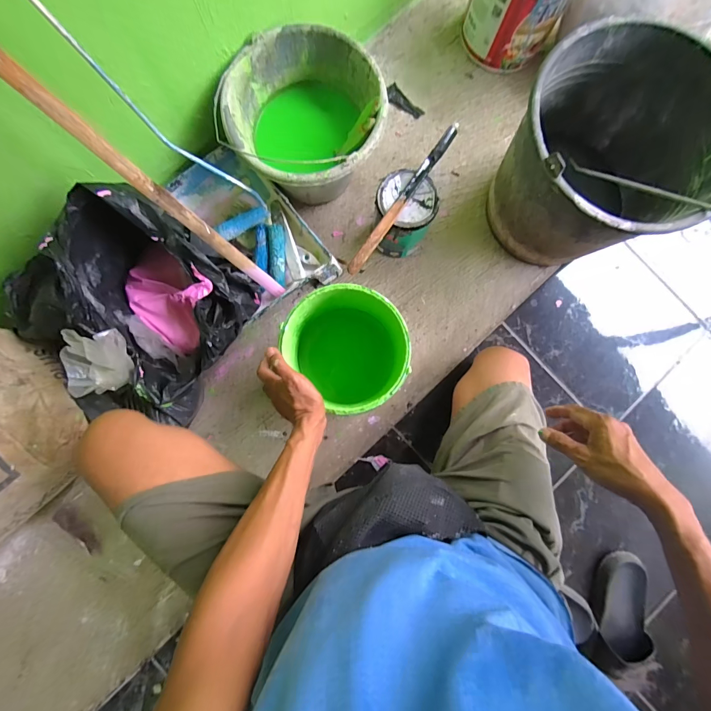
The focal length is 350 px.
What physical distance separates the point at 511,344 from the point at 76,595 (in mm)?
952

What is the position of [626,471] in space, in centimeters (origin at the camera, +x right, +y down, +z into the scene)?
(26.7, 11.5, 34.3)

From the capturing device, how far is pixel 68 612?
645 millimetres

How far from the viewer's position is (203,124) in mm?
589

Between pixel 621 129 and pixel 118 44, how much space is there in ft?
2.624

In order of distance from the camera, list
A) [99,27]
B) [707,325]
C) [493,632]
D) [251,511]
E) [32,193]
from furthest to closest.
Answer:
[707,325], [32,193], [99,27], [251,511], [493,632]

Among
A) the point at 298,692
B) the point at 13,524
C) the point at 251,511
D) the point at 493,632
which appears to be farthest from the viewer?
the point at 13,524

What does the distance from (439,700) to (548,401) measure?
59.8cm

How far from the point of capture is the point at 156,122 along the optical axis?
0.532 meters

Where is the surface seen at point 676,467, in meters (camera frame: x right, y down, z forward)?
(0.638, 0.222, 0.694)

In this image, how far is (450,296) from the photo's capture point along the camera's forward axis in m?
0.699

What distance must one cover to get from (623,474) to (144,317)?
689 mm

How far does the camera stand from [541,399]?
2.270 feet

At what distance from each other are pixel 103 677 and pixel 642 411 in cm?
114.3

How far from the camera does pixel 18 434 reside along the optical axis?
526 millimetres

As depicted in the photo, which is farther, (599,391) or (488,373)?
(599,391)

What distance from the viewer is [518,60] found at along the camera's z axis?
726 mm

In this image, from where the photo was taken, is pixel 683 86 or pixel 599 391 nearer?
pixel 683 86

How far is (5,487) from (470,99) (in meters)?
1.097

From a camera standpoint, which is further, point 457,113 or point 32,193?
point 457,113

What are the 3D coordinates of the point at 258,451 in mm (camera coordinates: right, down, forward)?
(-185, 183, 666)

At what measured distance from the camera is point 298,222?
64.3 centimetres

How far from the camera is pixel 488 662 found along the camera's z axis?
238mm
